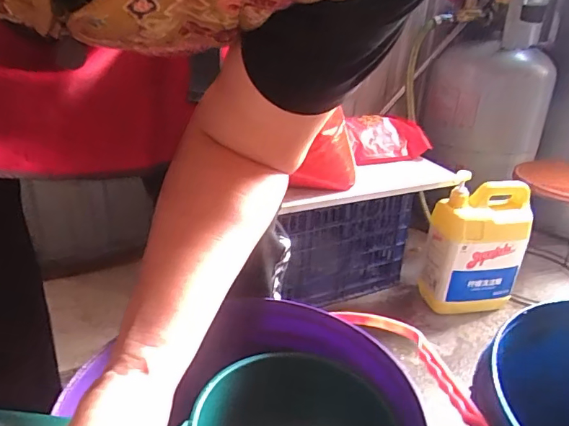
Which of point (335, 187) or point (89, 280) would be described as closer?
point (335, 187)

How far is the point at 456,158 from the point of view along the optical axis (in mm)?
1253

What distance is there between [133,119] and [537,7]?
119.4 centimetres

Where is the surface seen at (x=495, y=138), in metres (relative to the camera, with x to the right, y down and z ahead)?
(0.560, -0.199, 1.257)

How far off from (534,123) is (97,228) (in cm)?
117.7

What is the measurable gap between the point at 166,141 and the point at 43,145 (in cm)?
10.5

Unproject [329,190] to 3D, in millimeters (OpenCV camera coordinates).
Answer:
(93, -46, 986)

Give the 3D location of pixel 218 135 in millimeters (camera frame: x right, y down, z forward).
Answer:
(-51, -59, 363)

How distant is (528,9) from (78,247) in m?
1.271

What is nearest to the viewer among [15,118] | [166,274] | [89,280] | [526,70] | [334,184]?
[166,274]

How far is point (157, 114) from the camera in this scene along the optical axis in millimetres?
448

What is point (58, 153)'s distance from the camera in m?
0.422

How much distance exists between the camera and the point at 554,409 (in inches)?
38.02

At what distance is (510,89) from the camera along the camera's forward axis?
1.253 metres

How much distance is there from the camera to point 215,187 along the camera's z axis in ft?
1.155

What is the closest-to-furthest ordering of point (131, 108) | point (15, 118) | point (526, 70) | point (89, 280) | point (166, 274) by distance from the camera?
point (166, 274) → point (15, 118) → point (131, 108) → point (89, 280) → point (526, 70)

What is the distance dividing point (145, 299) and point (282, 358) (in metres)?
0.218

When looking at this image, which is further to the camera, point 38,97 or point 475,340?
point 475,340

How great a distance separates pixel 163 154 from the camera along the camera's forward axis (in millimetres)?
439

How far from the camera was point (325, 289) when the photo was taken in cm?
112.6

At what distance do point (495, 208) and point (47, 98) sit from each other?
3.013 ft

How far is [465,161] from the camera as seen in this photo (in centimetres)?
124.9

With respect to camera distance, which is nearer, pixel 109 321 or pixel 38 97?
pixel 38 97
